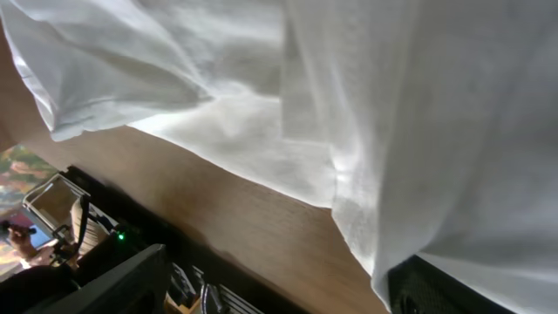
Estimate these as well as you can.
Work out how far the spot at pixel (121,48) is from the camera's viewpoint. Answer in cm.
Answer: Roughly 15.5 cm.
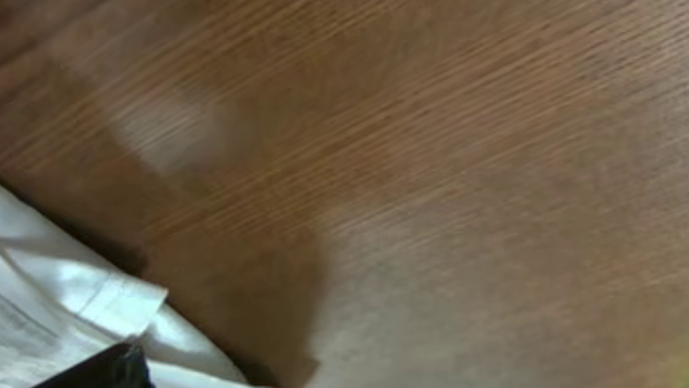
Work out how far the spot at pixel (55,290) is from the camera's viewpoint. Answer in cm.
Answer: Roughly 26.7 cm.
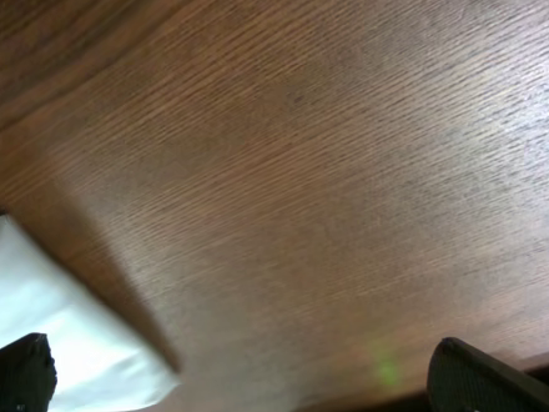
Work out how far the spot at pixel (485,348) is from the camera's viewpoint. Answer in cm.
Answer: Roughly 28.2 cm.
